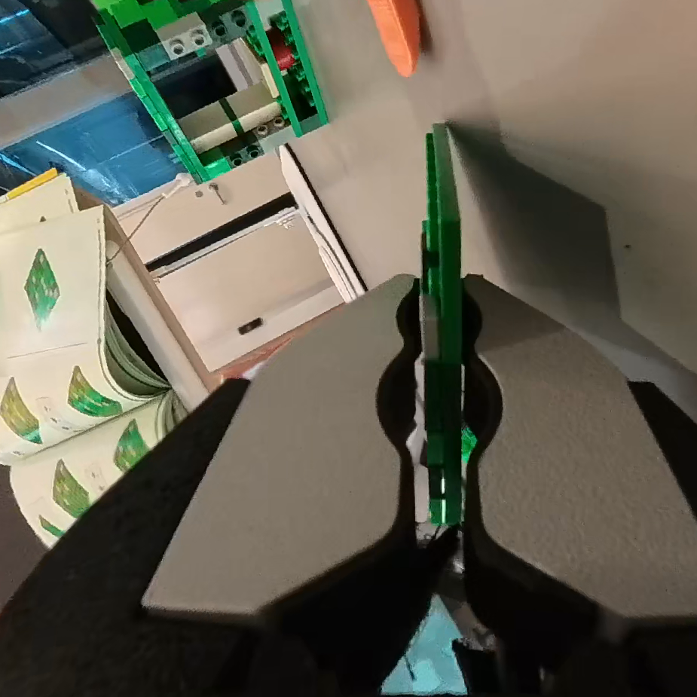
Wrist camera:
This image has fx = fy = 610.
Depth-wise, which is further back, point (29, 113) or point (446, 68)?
point (29, 113)
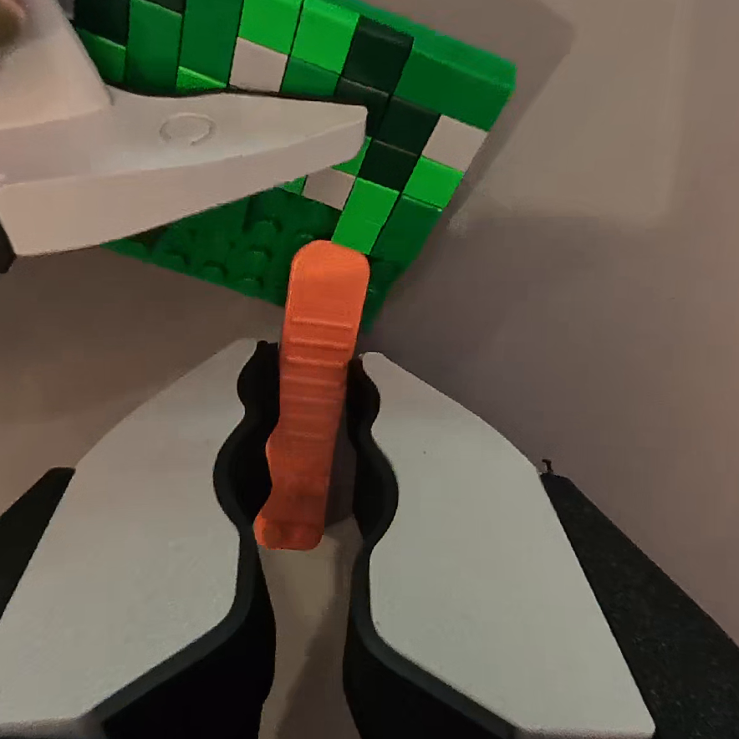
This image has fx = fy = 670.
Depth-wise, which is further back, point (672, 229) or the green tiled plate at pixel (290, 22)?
point (672, 229)
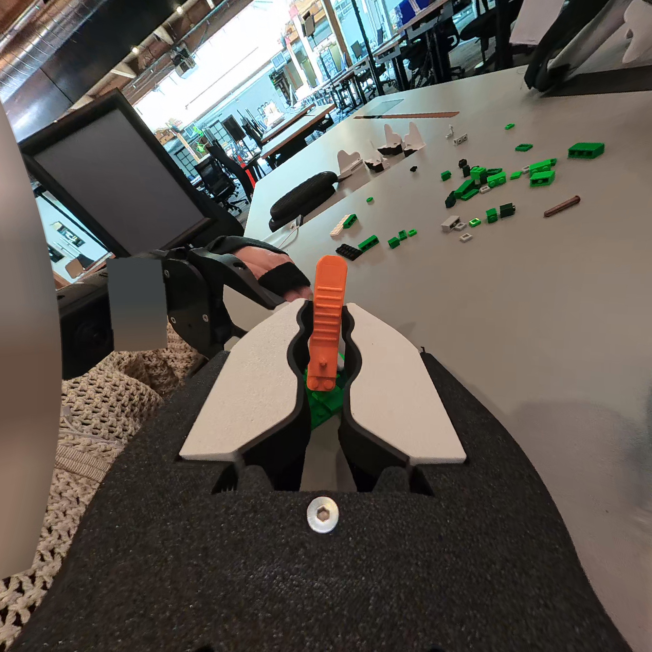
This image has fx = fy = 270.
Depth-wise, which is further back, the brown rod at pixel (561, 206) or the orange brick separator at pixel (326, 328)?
brown rod
